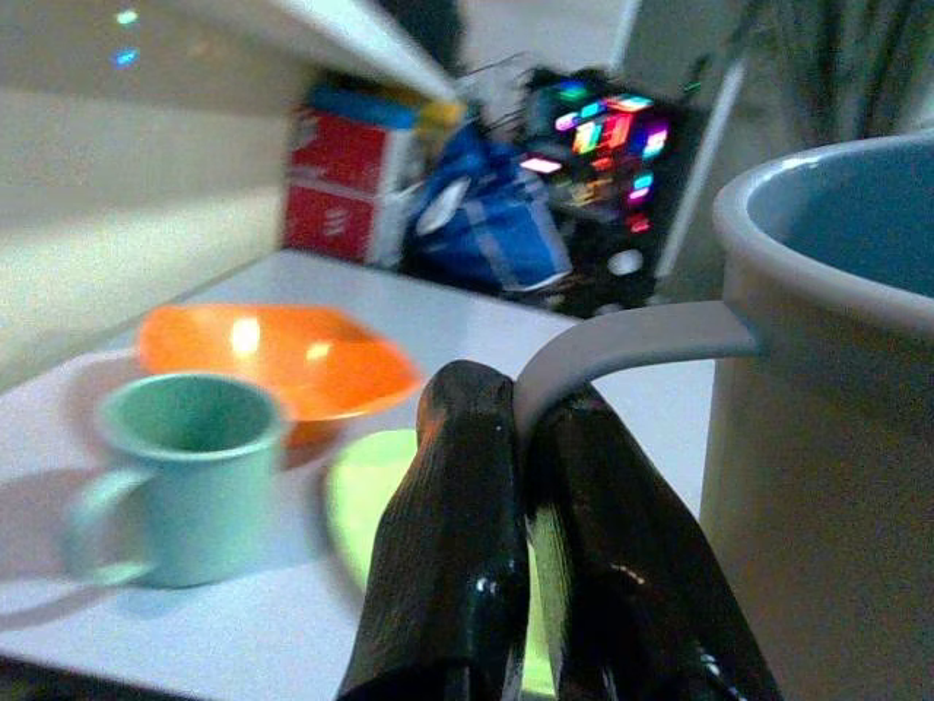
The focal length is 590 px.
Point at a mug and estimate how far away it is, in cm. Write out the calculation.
Position in the image: (193, 438)
Edges: (155, 584), (198, 372)
Size in the image = √((198 − 155)² + (584 − 372)²) = 216 px
Physical size ≈ 10.4 cm
Depth = focal length × physical size / size in the image = 590 × 10.4 / 216 = 28.4 cm
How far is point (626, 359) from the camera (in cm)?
7.8
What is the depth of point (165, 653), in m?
0.26
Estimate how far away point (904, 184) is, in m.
0.12
